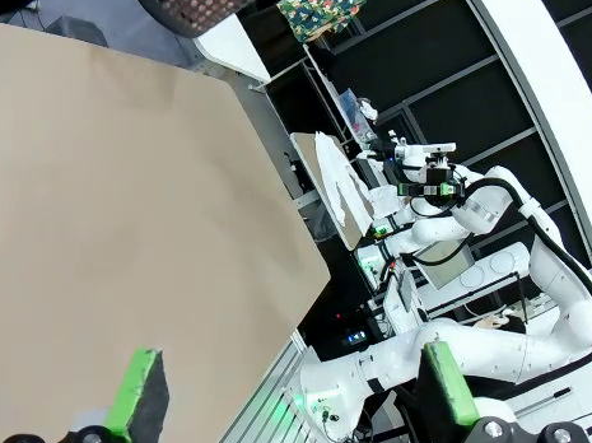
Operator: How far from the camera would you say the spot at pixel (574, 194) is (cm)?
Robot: about 386 centimetres
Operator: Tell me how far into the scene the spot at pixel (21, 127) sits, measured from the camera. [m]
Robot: about 0.44 metres
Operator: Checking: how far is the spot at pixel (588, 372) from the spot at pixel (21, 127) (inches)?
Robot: about 151 inches
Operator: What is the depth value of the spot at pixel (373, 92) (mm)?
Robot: about 4343 millimetres
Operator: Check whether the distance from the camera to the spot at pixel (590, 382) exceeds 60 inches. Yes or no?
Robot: yes
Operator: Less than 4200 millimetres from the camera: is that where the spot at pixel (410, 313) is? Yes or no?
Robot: yes
